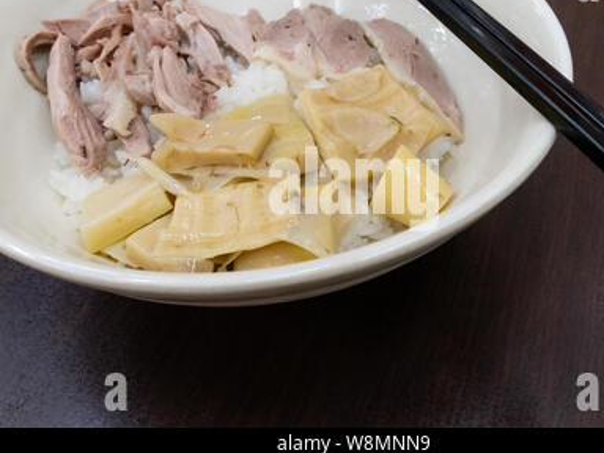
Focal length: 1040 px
Operator: For my lab report, what is the width of the bamboo shoot slice at (121, 211), in cm? Format: JSON
Robot: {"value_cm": 1.5}
Operator: If I'm looking through this camera, how far away is the bamboo shoot slice at (121, 211), in cm? Format: JSON
Robot: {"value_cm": 29.3}
Operator: What depth would a depth sensor at the camera report for the sliced goose meat at (73, 112), in cm? Format: JSON
Robot: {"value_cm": 32.5}
